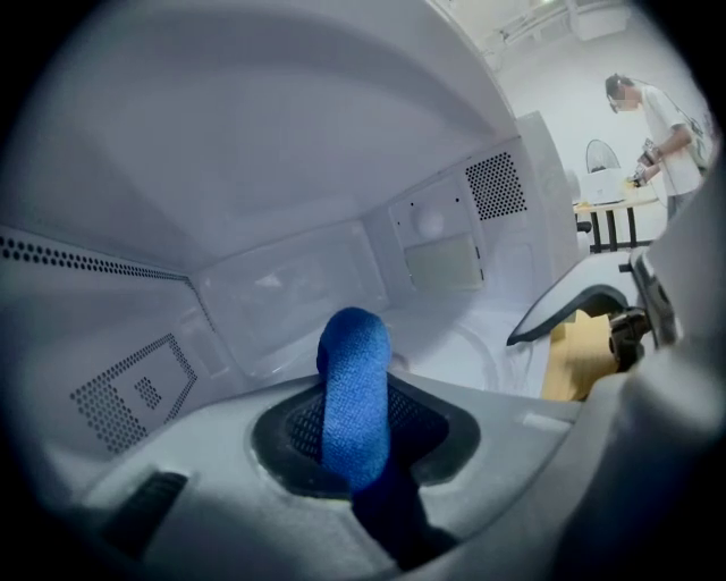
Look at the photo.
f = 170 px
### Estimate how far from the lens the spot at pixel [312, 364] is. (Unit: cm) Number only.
20.7

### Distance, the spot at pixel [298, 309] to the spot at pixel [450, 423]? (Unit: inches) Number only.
10.1

